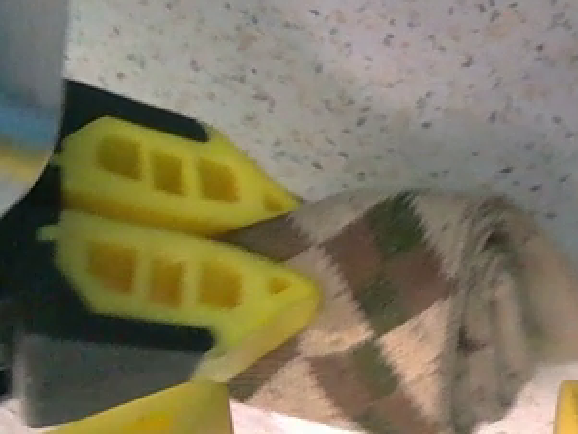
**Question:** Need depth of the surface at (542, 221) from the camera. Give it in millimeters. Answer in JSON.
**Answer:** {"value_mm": 201}

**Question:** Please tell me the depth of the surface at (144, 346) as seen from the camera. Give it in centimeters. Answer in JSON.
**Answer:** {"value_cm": 14.4}

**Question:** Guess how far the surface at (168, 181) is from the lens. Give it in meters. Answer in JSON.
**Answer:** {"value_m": 0.169}

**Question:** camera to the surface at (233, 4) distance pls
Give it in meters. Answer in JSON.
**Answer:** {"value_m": 0.231}

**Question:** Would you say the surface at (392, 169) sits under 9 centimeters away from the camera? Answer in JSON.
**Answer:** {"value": false}

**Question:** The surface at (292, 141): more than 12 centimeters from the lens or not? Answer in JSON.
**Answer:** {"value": true}

